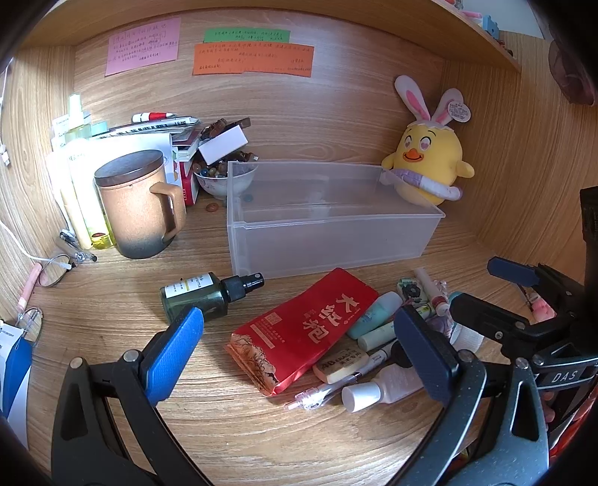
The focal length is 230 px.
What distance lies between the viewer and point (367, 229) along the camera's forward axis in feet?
0.75

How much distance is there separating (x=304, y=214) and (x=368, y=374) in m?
0.25

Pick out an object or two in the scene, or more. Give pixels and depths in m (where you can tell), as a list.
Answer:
- yellow chick plush [430, 161]: 0.350 m
- eraser [340, 365]: 0.152 m
- green spray bottle [204, 295]: 0.171 m
- lidded brown mug [140, 209]: 0.202 m
- empty clear plastic bin [329, 221]
- red foil pouch [303, 329]: 0.173 m

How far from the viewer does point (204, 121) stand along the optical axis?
345 millimetres

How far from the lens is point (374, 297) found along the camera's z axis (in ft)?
0.65

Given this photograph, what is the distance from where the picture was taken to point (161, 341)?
7.3 cm

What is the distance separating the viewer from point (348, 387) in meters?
0.14

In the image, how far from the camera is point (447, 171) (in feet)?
1.13

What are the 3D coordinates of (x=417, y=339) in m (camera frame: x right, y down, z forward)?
(0.049, 0.040, 0.081)

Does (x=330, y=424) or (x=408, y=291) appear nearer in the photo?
(x=330, y=424)

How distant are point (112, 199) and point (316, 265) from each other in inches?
9.22

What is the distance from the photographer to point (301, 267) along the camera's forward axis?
0.24 metres

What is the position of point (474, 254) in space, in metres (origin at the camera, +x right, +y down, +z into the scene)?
(0.309, 0.021, 0.321)

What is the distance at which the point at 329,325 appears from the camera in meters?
0.18

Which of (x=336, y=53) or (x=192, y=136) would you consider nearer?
(x=192, y=136)

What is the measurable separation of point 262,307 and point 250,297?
0.02 metres

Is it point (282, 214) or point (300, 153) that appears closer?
point (282, 214)

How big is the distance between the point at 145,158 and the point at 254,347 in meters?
0.22
